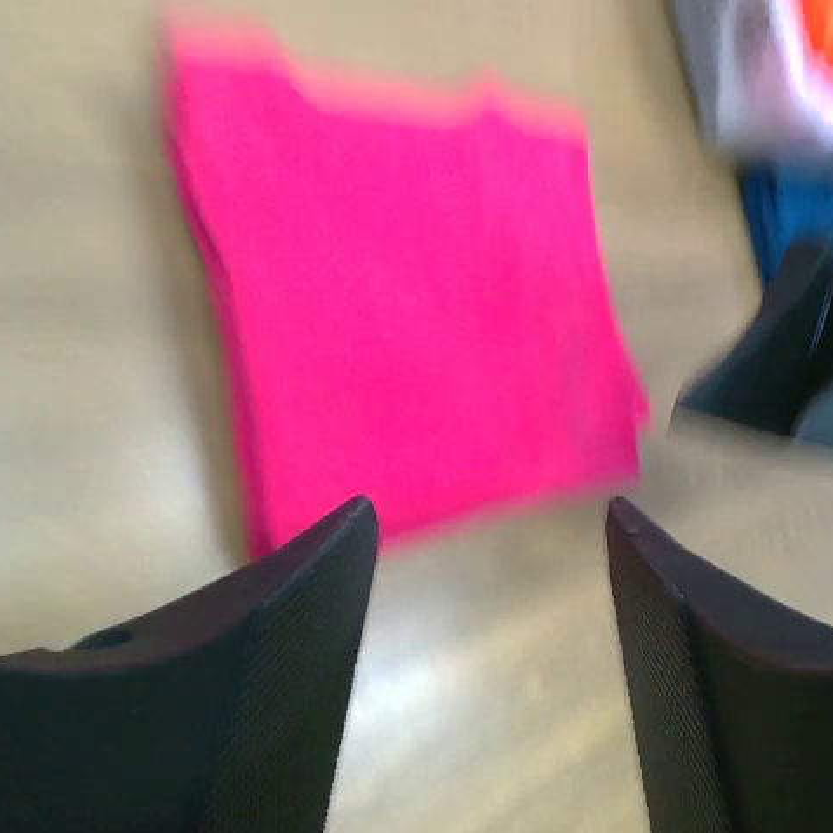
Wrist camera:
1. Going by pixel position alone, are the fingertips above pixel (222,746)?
Yes.
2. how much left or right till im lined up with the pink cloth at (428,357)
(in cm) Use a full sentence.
Centering the tool tip on the pink cloth at (428,357) calls for a sideways translation of 3.2 cm to the left.
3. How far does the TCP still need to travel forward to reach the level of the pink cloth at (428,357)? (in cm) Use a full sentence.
Only counting the approach direction, the pink cloth at (428,357) is forward of the fingertip plane by 13.8 cm.
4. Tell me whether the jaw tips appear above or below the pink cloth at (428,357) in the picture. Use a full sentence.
In the picture, the jaw tips are below the pink cloth at (428,357).
